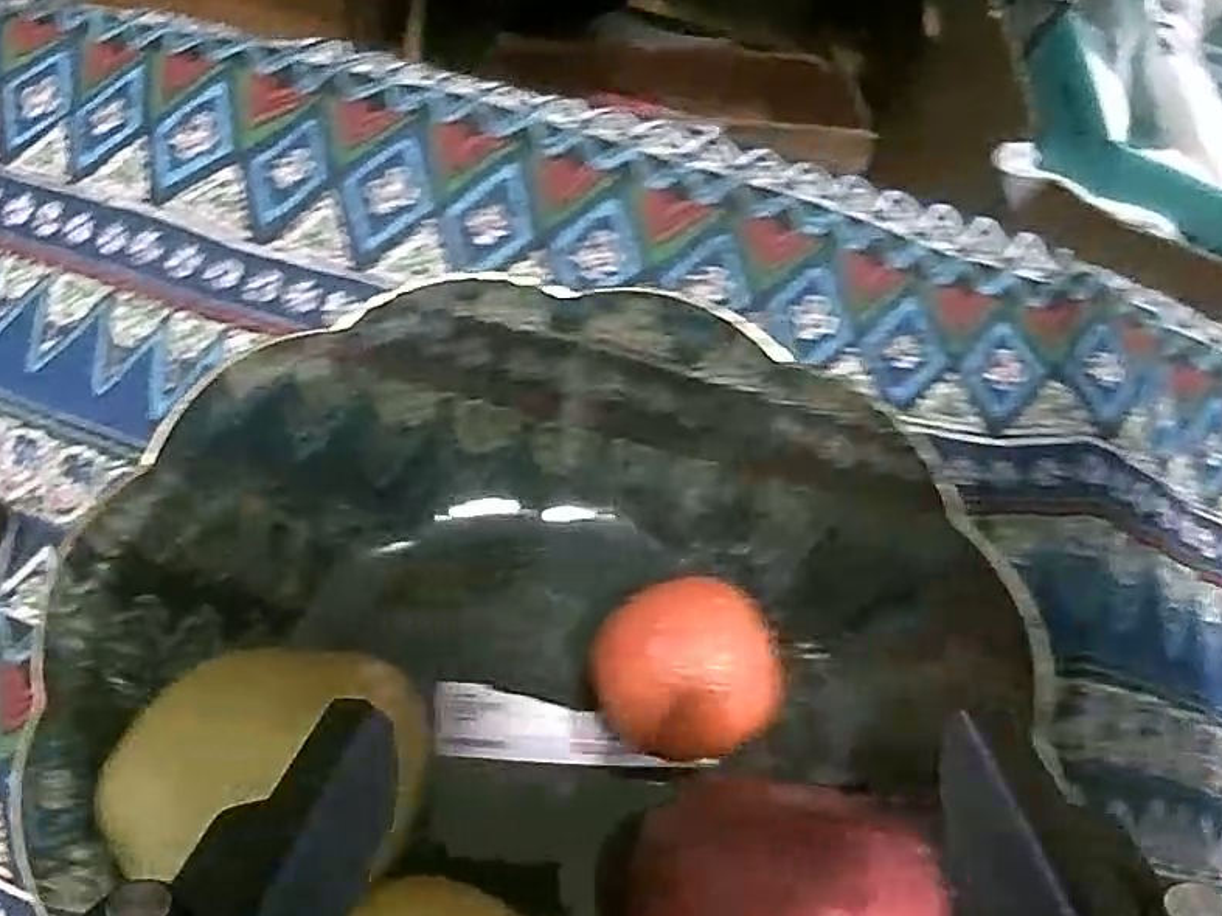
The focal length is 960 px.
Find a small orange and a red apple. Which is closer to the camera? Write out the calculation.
Small orange: at (685, 665), depth ≈ 21.8 cm
Red apple: at (788, 915), depth ≈ 17.5 cm
Comparison: 17.5 < 21.8
Answer: red apple
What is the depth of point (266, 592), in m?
0.245
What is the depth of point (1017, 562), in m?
0.278
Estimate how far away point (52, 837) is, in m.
0.161
